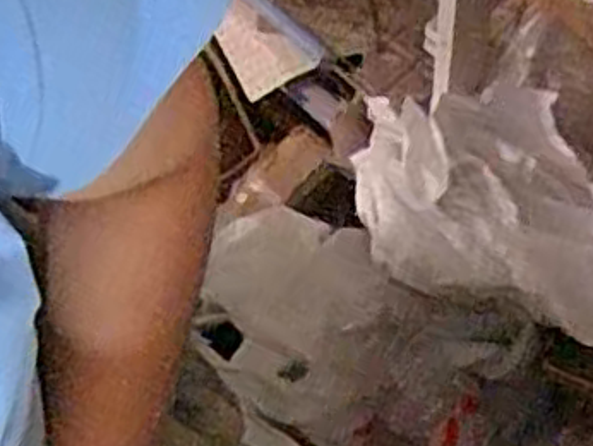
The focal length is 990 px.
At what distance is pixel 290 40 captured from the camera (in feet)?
3.405

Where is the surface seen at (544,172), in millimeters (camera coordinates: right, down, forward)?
(192, -39, 758)

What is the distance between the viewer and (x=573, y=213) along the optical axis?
731mm

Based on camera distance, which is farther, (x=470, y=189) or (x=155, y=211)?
(x=470, y=189)

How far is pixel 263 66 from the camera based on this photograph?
108.6cm

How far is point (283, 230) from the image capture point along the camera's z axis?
2.550 ft

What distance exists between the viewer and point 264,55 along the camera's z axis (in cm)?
107.4

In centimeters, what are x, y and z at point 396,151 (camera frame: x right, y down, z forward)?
(8.1, -5.7, 79.4)

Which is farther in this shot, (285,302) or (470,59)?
(470,59)

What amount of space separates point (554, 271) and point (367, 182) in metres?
0.176

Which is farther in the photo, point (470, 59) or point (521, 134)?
point (470, 59)

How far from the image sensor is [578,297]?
71.5cm

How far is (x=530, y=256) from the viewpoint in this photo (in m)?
0.726

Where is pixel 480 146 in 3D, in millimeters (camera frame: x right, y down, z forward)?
(144, -60, 767)

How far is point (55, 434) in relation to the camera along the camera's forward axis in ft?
1.442

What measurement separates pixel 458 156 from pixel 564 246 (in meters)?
0.104

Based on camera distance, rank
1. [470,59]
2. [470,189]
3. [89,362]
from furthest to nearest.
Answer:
[470,59]
[470,189]
[89,362]

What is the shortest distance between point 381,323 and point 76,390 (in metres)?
0.373

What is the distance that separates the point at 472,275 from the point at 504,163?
0.296 ft

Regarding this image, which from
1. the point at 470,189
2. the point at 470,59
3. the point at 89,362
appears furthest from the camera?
the point at 470,59

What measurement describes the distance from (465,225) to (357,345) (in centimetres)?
12.6

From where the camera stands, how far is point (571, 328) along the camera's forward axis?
2.360 feet

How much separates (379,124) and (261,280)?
243 mm
